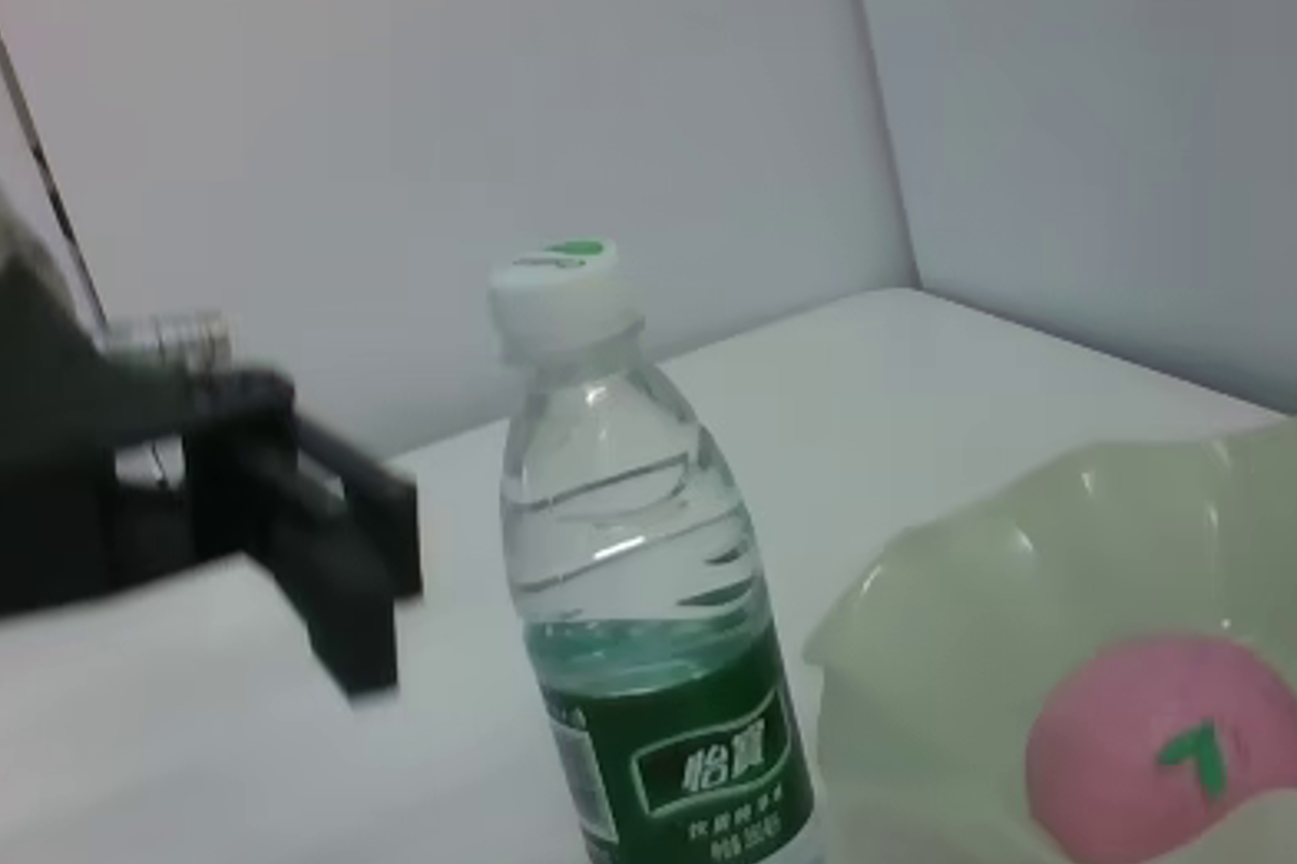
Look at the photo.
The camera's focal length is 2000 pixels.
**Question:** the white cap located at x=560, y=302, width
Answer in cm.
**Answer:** My estimate is 2.8 centimetres.

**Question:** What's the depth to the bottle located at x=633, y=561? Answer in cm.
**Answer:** It's roughly 45.4 centimetres from the lens.

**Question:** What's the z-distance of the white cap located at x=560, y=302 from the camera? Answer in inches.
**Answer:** Maybe 17.1 inches.

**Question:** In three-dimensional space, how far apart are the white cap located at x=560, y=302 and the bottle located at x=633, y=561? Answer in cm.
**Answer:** Estimated: 6.1 centimetres.

